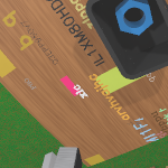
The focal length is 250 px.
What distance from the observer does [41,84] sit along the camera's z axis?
14.53 inches

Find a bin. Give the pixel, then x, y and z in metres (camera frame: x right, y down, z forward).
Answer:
(133, 47), at (0.063, -0.046, 0.314)

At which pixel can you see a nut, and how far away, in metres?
(134, 25), 0.286 metres

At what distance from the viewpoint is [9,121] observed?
1.629 m

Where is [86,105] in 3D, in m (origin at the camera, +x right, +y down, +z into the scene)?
(0.004, 0.033, 0.382)

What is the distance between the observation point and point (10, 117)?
160.4 centimetres

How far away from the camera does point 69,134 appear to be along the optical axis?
1.387 feet

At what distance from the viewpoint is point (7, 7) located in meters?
0.307

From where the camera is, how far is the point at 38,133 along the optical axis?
1.660 metres

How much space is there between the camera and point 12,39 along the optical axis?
1.091ft

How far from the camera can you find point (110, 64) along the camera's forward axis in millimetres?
336
